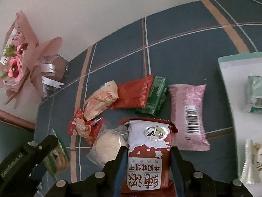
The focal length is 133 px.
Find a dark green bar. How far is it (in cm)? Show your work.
Location: (155, 98)
Endpoints: (145, 114), (165, 80)
Apparent size = √((165 − 145)² + (114 − 80)²) = 39 px
Actual size ≈ 6.7 cm
Distance from the camera = focal length × actual size / apparent size = 133 × 6.7 / 39 = 22.8 cm
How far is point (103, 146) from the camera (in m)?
0.22
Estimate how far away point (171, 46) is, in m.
0.27
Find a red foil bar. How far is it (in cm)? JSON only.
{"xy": [134, 95], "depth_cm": 22.8}
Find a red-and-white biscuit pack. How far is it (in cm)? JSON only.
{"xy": [148, 154], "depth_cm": 11.1}
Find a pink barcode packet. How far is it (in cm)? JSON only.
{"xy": [188, 116], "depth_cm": 17.4}
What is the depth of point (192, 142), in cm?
17.0
